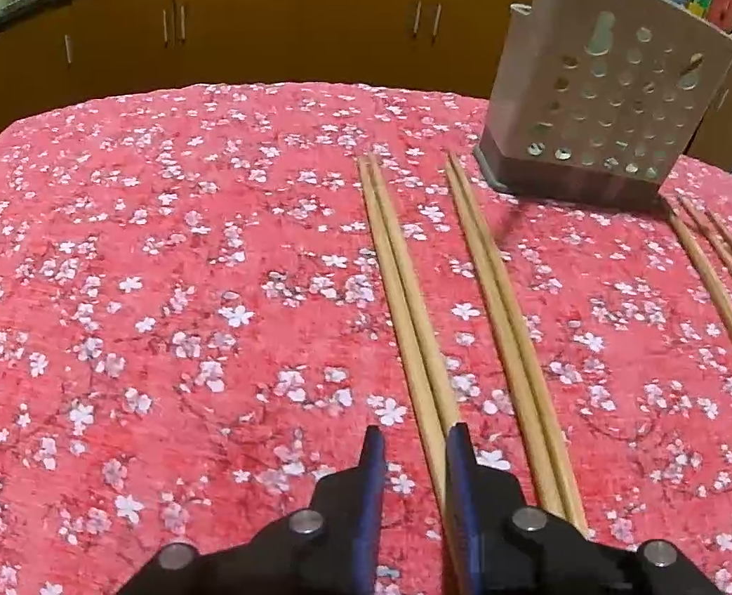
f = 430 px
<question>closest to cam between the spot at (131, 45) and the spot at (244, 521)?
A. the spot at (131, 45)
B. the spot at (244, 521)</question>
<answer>B.</answer>
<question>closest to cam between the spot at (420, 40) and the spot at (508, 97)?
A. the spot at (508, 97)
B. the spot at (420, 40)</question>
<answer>A.</answer>
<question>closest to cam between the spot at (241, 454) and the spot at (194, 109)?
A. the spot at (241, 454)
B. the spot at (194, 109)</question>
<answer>A.</answer>
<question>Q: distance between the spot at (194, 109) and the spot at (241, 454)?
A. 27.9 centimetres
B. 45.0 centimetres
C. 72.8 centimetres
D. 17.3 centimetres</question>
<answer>A.</answer>
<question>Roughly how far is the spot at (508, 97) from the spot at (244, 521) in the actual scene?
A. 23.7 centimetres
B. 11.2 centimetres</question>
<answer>A.</answer>
